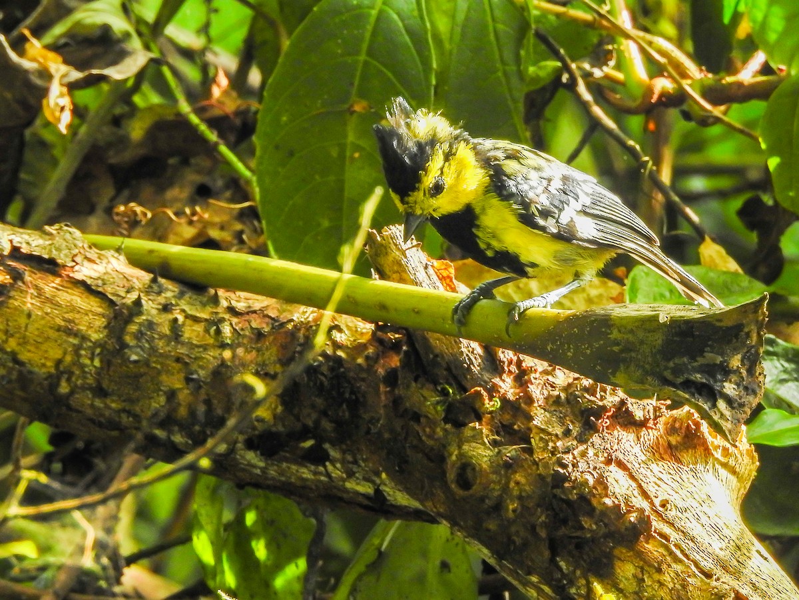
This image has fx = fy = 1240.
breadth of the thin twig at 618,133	0.2 in
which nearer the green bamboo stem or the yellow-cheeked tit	the green bamboo stem
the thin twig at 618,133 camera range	19.8 in
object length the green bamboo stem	7.6 in
